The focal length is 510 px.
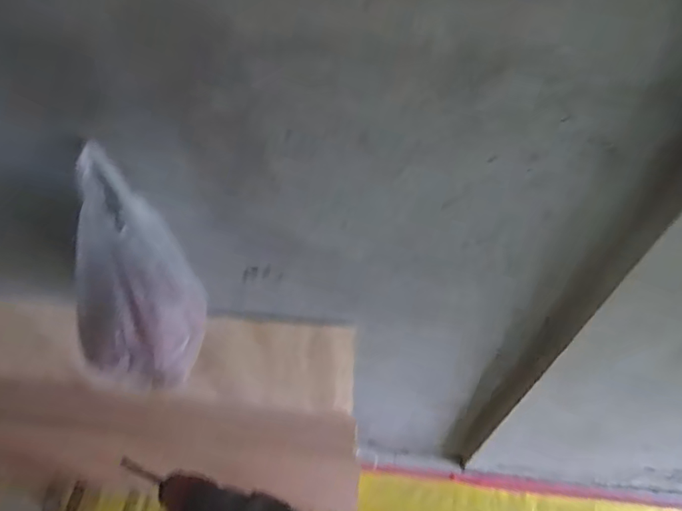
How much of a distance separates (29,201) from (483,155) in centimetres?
138.4

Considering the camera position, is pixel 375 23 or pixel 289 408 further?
pixel 289 408

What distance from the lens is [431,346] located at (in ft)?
6.586

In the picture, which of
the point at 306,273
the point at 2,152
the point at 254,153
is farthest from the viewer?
the point at 2,152

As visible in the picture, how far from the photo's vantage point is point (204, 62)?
713 mm

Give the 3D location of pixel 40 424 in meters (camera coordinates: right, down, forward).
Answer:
(-1.094, 0.616, 1.851)

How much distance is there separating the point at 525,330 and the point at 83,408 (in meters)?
1.570

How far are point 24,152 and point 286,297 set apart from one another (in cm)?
93.5

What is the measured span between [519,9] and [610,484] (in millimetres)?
1895

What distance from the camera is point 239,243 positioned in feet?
3.508

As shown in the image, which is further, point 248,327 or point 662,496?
point 662,496

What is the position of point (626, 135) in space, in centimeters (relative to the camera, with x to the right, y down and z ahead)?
(39.6, -16.7, 70.4)

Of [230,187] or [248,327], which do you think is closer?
[230,187]

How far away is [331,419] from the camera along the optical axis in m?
1.715

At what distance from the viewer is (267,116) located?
0.773m

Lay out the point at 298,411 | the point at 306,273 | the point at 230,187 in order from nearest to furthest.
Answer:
the point at 230,187 → the point at 306,273 → the point at 298,411

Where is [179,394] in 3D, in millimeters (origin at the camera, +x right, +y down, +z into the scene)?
(-572, 492, 1796)

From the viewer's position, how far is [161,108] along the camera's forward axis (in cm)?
81.9

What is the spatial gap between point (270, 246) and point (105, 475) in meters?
1.429

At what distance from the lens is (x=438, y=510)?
2.039m

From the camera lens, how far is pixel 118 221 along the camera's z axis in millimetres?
907

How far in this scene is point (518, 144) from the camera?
756 millimetres

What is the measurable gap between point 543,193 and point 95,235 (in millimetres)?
768
